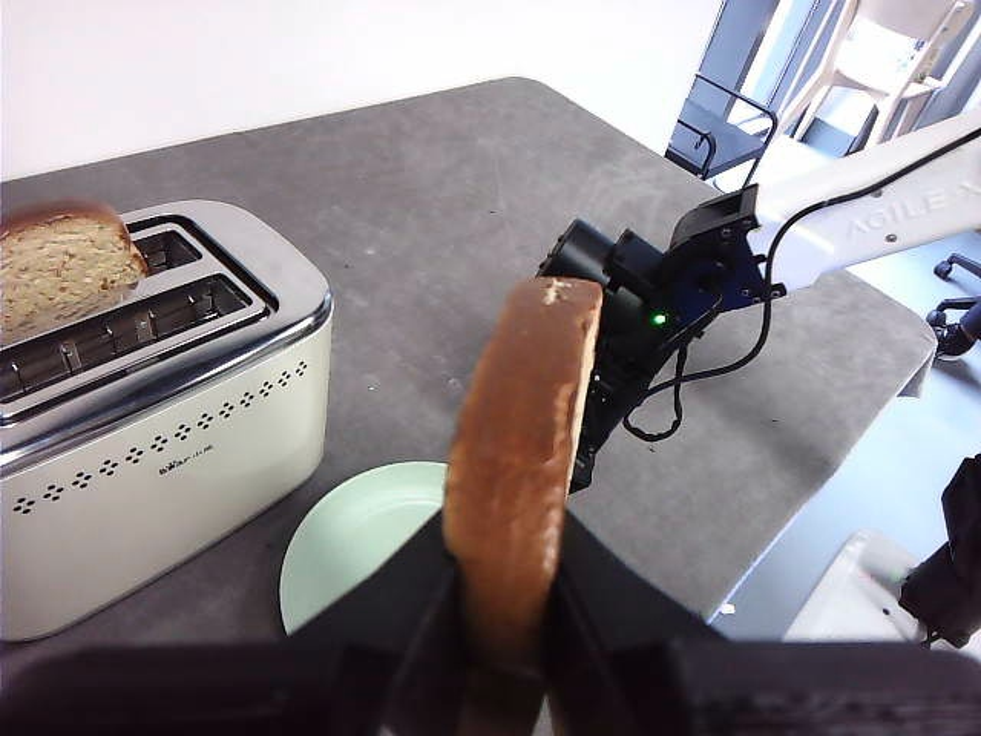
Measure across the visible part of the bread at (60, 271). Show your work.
Actual span ≈ 6.3 cm
Opposite edges: (37, 205), (78, 318)
Apparent span = √((78 - 37)² + (318 - 205)²) = 120 px
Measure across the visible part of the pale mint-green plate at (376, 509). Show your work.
Actual span ≈ 15.4 cm
Opposite edges: (281, 599), (425, 461)
Apparent span = √((425 - 281)² + (599 - 461)²) = 199 px
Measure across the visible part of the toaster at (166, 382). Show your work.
Actual span ≈ 24.1 cm
Opposite edges: (166, 204), (166, 571)
Apparent span = 571 - 204 = 367 px
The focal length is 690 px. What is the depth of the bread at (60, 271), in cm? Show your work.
Distance from the camera = focal length · actual span / apparent span = 690 · 6.3 / 120 = 36.2 cm
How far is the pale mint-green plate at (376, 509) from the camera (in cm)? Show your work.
Distance from the camera = focal length · actual span / apparent span = 690 · 15.4 / 199 = 53.4 cm
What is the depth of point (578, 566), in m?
0.10
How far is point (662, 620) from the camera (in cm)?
8.2
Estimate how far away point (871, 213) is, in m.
0.41
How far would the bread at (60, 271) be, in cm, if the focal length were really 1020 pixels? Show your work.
Distance from the camera = focal length · actual span / apparent span = 1020 · 6.3 / 120 = 53.5 cm
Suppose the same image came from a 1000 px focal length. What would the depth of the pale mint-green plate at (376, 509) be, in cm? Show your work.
Distance from the camera = focal length · actual span / apparent span = 1000 · 15.4 / 199 = 77.4 cm
